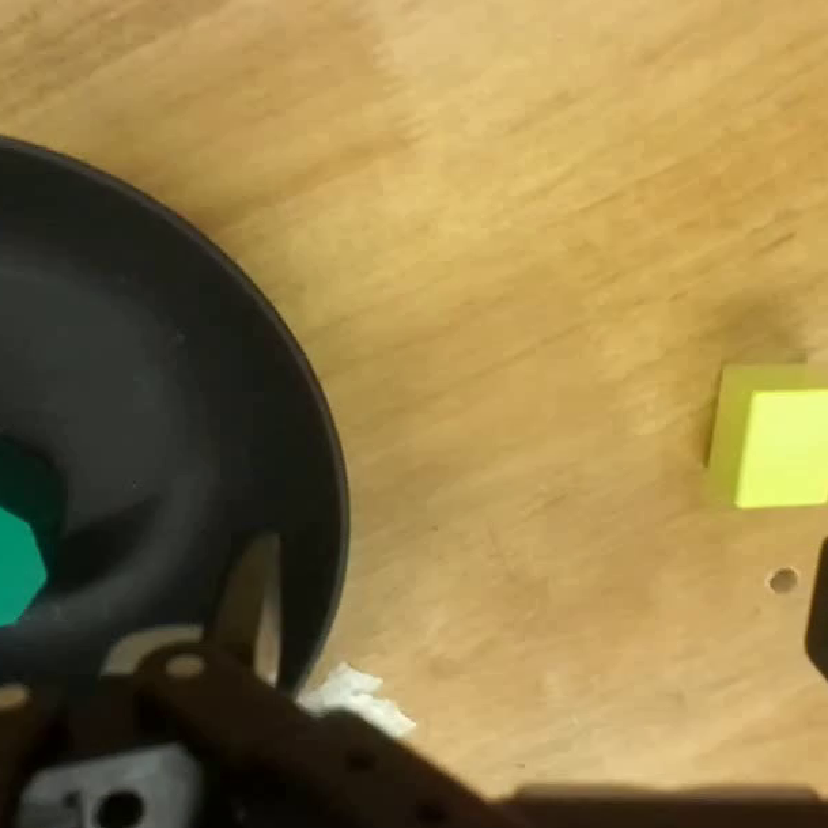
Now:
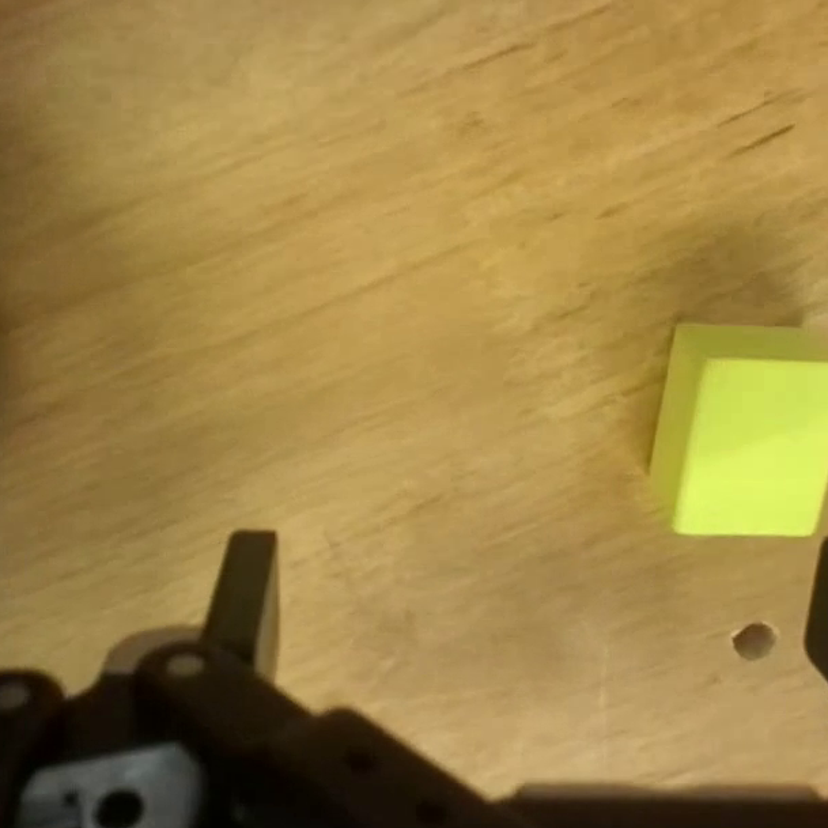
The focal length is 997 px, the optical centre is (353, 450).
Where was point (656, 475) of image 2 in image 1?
[713, 469]
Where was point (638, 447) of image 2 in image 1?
[700, 451]
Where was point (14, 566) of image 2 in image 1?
hidden
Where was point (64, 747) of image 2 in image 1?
on the gripper
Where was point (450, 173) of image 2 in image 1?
[571, 278]
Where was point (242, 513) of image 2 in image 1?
[429, 516]
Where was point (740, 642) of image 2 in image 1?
[774, 582]
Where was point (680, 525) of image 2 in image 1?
[732, 503]
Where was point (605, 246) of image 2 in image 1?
[674, 318]
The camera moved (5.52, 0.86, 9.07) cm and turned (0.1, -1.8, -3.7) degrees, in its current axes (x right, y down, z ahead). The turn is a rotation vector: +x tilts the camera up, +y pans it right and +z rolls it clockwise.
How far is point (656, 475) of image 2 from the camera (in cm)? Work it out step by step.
Same point in image 1: (713, 469)
Lens distortion: small
Without the rotation = (713, 469) rotated by (-0.1, 1.8, 3.7) degrees = (747, 495)
Parallax in x = 747 - 656 = 91 px
Pixels from centre = 747 - 353 = 394 px
Depth = (focal length * move right - pixels from centre * move ahead) / parallax = (997 * 5.52 - 394 * 9.07) / 91 = (5503.44 - 3573.58) / 91 = 1929.86 / 91 = 21.2 cm
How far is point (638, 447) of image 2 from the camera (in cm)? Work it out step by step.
Same point in image 1: (700, 451)
Lens distortion: small
Without the rotation = (700, 451) rotated by (-0.1, 1.8, 3.7) degrees = (735, 476)
Parallax in x = 735 - 638 = 97 px
Pixels from centre = 735 - 353 = 382 px
Depth = (focal length * move right - pixels from centre * move ahead) / parallax = (997 * 5.52 - 382 * 9.07) / 97 = (5503.44 - 3464.74) / 97 = 2038.7 / 97 = 21.0 cm
